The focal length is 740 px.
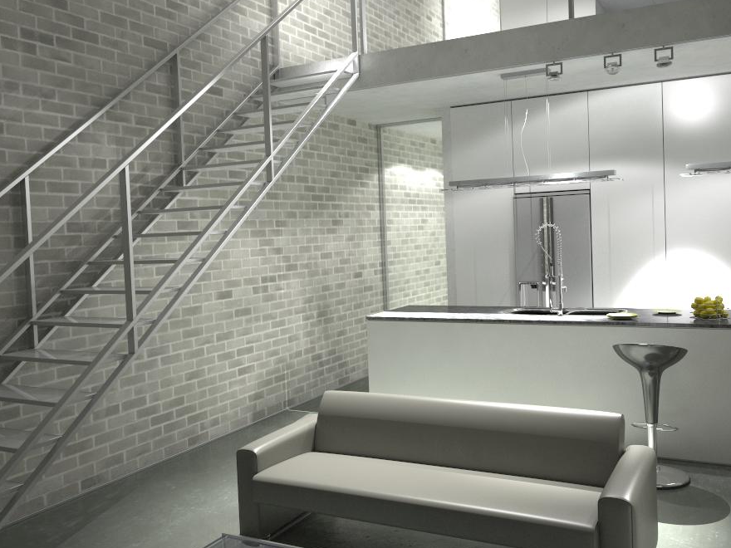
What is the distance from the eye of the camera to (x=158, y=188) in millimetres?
5551

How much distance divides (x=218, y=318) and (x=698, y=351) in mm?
3739

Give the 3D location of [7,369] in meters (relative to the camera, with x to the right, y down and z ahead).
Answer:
(-2.19, 0.59, 4.49)

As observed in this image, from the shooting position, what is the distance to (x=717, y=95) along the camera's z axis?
6.64 meters

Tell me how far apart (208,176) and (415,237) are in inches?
130

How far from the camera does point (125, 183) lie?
4137mm

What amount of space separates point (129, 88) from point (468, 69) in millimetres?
2741

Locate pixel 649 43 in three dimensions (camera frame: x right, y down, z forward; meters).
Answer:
(2.12, -1.72, 5.49)

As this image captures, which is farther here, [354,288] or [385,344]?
[354,288]

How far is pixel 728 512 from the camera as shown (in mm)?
4302

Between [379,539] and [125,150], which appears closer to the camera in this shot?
[379,539]

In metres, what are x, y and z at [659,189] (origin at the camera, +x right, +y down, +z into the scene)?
(2.75, -0.79, 6.93)

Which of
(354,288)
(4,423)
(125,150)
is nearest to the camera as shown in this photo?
(4,423)

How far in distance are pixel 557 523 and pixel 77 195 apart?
12.0 feet

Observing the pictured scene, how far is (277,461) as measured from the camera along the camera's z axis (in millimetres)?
4213

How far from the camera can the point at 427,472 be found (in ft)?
13.0

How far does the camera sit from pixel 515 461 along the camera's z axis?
3.96 meters

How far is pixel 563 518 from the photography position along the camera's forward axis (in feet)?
10.7

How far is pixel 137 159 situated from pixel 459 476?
331 cm

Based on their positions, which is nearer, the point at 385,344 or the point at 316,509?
the point at 316,509

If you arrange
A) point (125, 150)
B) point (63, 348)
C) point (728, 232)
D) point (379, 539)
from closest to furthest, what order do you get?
1. point (379, 539)
2. point (63, 348)
3. point (125, 150)
4. point (728, 232)

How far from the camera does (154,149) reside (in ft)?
18.4

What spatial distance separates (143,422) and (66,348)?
93 cm
